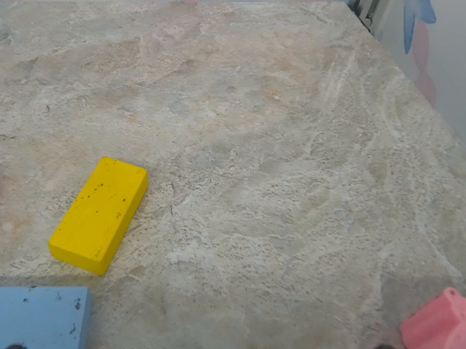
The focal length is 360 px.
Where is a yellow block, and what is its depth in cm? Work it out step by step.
Location: (85, 240)
Opposite edges: (73, 264), (124, 162)
Apparent size = √((124 - 73)² + (264 - 162)²) = 114 px
True size ≈ 6.1 cm
Depth = focal length × true size / apparent size = 360 × 6.1 / 114 = 19.3 cm
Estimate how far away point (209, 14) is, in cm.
37.4
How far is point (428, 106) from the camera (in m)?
0.30
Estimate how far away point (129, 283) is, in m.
0.19
